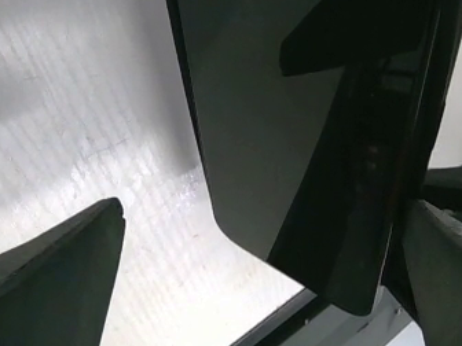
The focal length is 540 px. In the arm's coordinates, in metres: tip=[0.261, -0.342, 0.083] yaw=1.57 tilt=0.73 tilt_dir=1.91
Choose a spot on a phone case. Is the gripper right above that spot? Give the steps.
Phone case: pixel (305, 56)
Where the gripper would land: (145, 121)
Offset right in the image ≈ 0.018 m
Offset up in the image ≈ 0.042 m
Image right, in the arm's axes = (cos(yaw), sin(yaw)) = (cos(1.57), sin(1.57)) = (0.001, 1.000)
Image up, in the arm's axes = (-sin(yaw), cos(yaw)) = (-1.000, 0.001)
Move = offset right × image right + offset up × image up = 0.018 × (0.001, 1.000) + 0.042 × (-1.000, 0.001) = (-0.042, 0.018) m
Target = tip + move = (0.261, -0.342) + (-0.042, 0.018) = (0.219, -0.324) m
Length of the move = √((-0.042)² + 0.018²) = 0.046 m
Lined up (within 0.02 m)? 0.046 ≥ 0.02, so no
